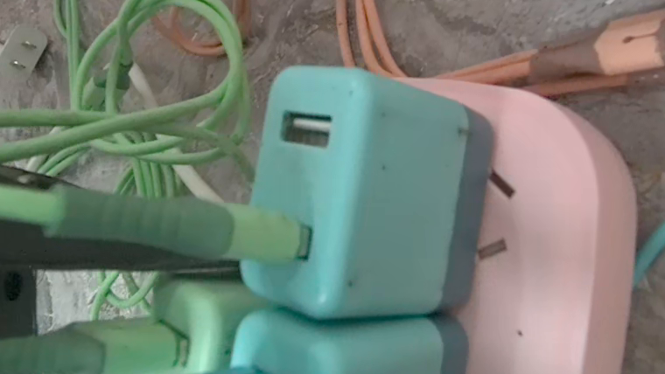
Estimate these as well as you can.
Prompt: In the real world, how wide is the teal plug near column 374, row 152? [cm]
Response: 4.5cm

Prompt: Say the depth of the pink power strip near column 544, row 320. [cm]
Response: 11.6cm

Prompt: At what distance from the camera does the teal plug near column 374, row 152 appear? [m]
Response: 0.099m

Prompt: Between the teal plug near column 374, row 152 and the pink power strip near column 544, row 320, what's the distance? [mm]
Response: 49mm

